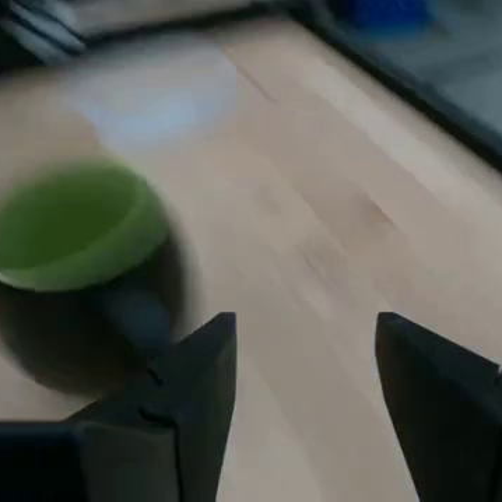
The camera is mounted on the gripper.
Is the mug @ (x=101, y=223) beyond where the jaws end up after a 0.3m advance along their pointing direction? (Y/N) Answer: N.
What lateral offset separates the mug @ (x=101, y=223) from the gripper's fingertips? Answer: Left 9.6cm.
